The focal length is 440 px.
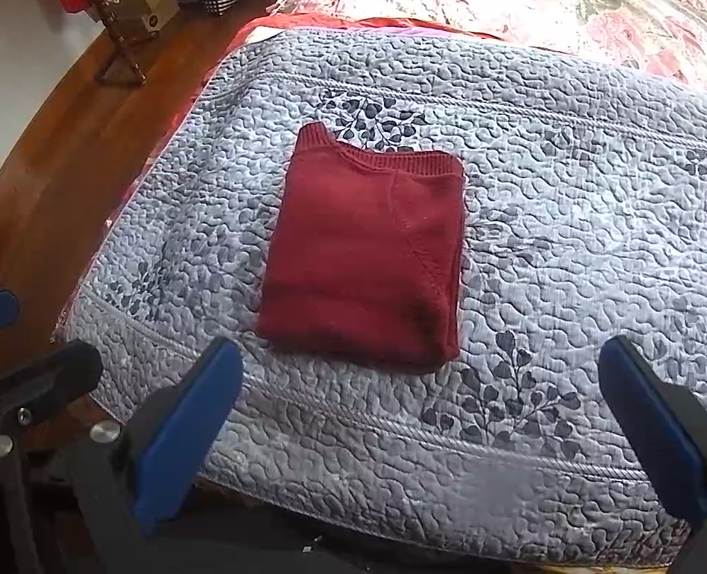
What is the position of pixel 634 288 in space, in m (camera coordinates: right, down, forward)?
(0.353, 0.013, 0.470)

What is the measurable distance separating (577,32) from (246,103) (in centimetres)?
89.9

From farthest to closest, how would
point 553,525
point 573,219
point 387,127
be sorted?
point 387,127, point 573,219, point 553,525

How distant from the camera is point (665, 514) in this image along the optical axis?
375 millimetres

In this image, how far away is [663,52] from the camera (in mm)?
837

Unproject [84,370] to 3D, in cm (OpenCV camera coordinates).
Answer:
(-9.1, 3.1, 12.5)

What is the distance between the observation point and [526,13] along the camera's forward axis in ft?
3.184

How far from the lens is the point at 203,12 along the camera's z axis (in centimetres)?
199.0

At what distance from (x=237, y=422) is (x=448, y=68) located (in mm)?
623

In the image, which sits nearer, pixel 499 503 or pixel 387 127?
pixel 499 503

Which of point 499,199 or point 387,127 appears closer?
point 499,199

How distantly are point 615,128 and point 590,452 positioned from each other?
462 millimetres

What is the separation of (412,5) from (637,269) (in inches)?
38.55

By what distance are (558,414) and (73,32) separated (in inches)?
102.76

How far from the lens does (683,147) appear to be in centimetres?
48.7

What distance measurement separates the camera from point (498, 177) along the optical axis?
0.569m

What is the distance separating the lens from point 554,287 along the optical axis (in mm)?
497

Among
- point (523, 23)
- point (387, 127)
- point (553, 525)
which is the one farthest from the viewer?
point (523, 23)

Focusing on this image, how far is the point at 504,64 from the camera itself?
610 millimetres

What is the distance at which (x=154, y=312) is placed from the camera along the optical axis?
0.627m

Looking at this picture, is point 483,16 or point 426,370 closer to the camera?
point 426,370

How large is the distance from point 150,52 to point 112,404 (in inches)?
81.28

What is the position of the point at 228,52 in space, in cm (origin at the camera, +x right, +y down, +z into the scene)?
(-35.7, -60.5, 100.9)
